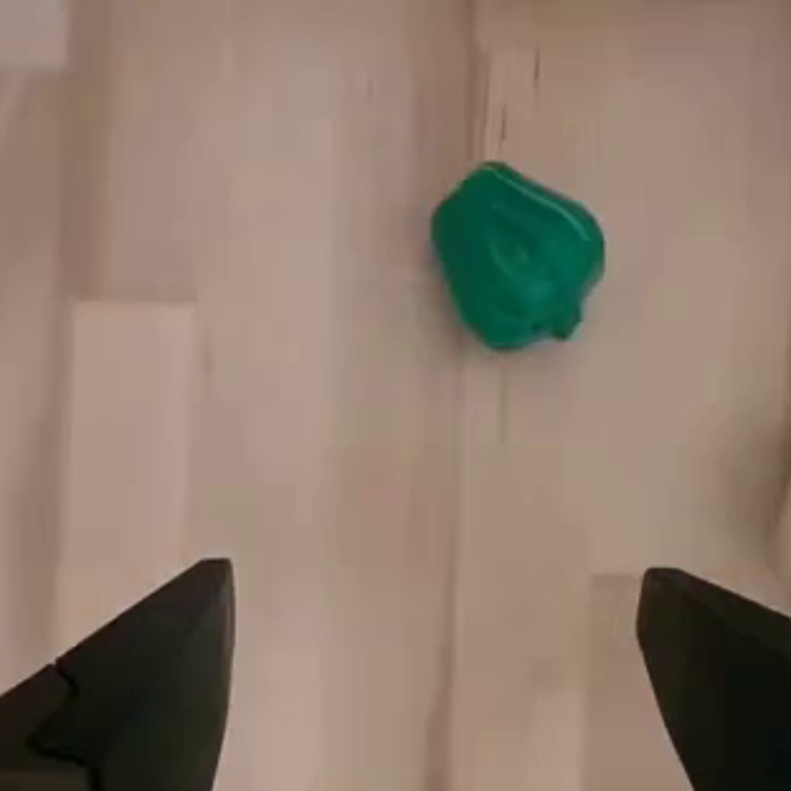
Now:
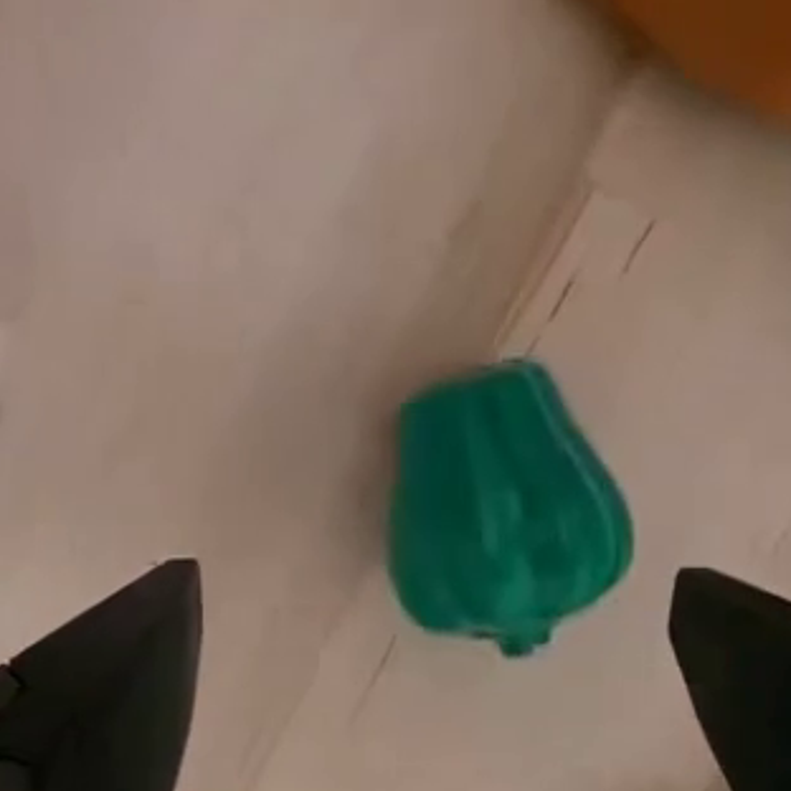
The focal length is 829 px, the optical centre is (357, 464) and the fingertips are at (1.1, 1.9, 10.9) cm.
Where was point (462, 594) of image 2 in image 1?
[509, 306]
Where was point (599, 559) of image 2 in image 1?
[581, 250]
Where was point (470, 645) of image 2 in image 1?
[539, 344]
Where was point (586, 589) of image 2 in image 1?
[584, 269]
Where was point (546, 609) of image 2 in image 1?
[563, 291]
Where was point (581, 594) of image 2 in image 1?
[582, 273]
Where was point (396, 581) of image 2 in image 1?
[472, 325]
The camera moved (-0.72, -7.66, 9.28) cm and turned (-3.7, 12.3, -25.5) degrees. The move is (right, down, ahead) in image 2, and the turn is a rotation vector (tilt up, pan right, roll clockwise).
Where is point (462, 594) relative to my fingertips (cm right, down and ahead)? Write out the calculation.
In image 1: (509, 306)
Lens distortion: small
Corrected for the turn = (509, 306) rotated by (3.7, -12.3, 25.5) degrees = (400, 298)
Parallax in y = 298 − 594 = -296 px
Pixels from centre = 298 − 464 = -166 px
Depth = (focal length × move down − pixels from centre × move ahead) ÷ parallax = (829 × (-7.66) − (-166) × 9.28) ÷ (-296) = (-6350.14 − (-1540.48)) ÷ (-296) = -4809.66 ÷ (-296) = 16.2 cm
Right of the camera = (x − centre x) × depth ÷ focal length = (462 − 357) × 16.2 ÷ 829 = 2.1 cm
Down from the camera = (y − centre y) × depth ÷ focal length = (594 − 464) × 16.2 ÷ 829 = 2.5 cm
Offset = (right, down, depth) − fingertips = (2.1, 2.5, 16.2) − (1.1, 1.9, 10.9) = (1.0, 0.6, 5.3) cm
Between the fingers? no
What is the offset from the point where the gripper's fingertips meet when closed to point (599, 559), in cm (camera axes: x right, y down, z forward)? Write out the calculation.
In image 1: (581, 250)
Lens distortion: small
Corrected for the turn = (581, 250) rotated by (3.7, -12.3, 25.5) degrees = (484, 281)
Parallax in y = 281 − 559 = -278 px
Pixels from centre = 281 − 464 = -183 px
Depth = (focal length × move down − pixels from centre × move ahead) ÷ parallax = (829 × (-7.66) − (-183) × 9.28) ÷ (-278) = (-6350.14 − (-1698.24)) ÷ (-278) = -4651.9 ÷ (-278) = 16.7 cm
Right of the camera = (x − centre x) × depth ÷ focal length = (599 − 357) × 16.7 ÷ 829 = 4.9 cm
Down from the camera = (y − centre y) × depth ÷ focal length = (559 − 464) × 16.7 ÷ 829 = 1.9 cm
Offset = (right, down, depth) − fingertips = (4.9, 1.9, 16.7) − (1.1, 1.9, 10.9) = (3.8, 0.0, 5.8) cm
Between the fingers? no
